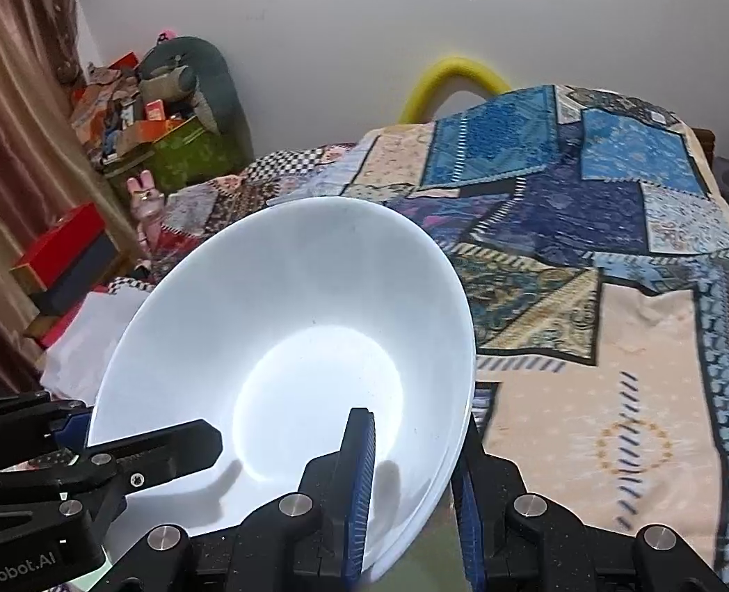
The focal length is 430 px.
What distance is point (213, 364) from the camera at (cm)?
Looks like 17.6 centimetres.
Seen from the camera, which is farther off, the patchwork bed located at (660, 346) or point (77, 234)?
The farther one is point (77, 234).
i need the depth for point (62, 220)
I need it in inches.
Around 39.3 inches.
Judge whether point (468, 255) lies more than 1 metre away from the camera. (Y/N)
N
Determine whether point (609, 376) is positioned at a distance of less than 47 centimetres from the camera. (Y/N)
Y
